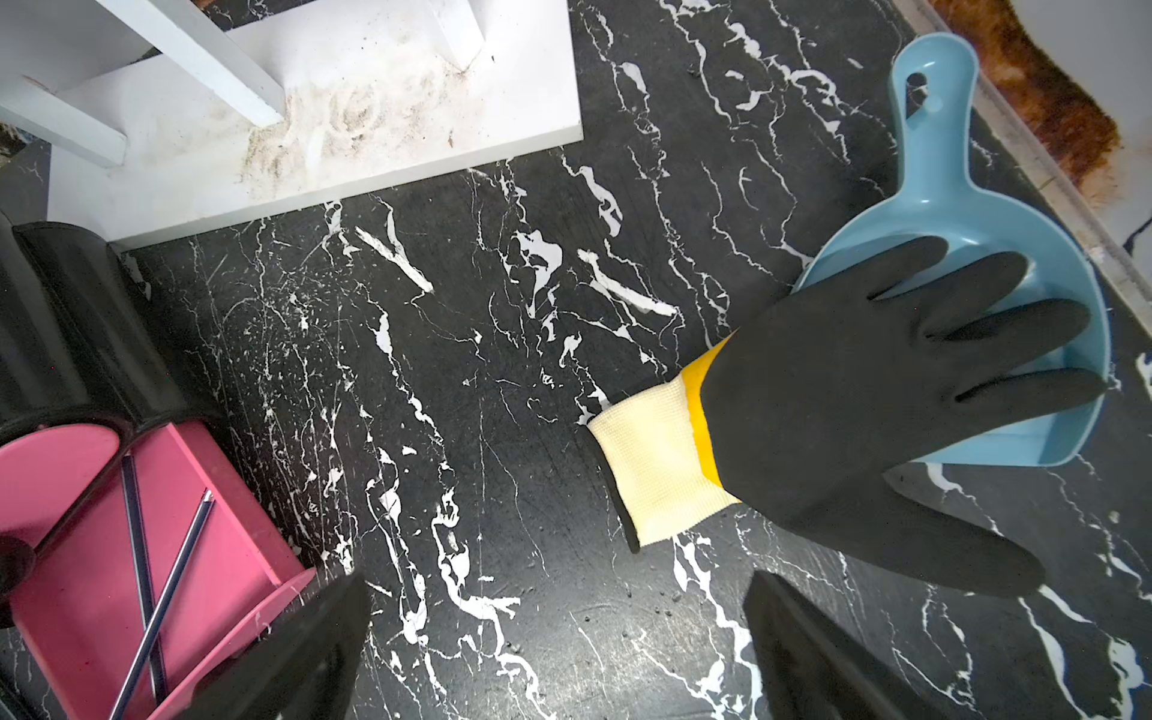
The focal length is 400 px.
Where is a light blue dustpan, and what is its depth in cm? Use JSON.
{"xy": [986, 223], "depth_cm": 20.6}
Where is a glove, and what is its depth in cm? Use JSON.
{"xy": [858, 378], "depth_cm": 20.3}
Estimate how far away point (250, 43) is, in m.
0.327
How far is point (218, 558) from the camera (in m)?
0.288
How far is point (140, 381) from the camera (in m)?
0.262
